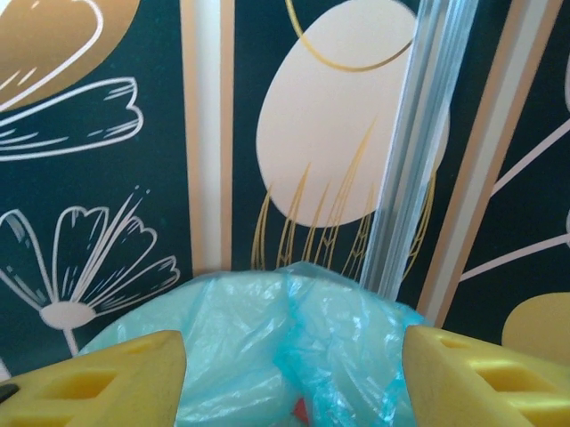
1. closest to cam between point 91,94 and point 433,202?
point 91,94
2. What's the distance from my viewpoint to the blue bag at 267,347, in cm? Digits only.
27.2
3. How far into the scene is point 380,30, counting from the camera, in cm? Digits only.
35.5
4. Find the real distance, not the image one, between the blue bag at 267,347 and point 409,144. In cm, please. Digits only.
29.4
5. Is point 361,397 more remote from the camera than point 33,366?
No
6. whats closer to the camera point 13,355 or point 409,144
point 13,355
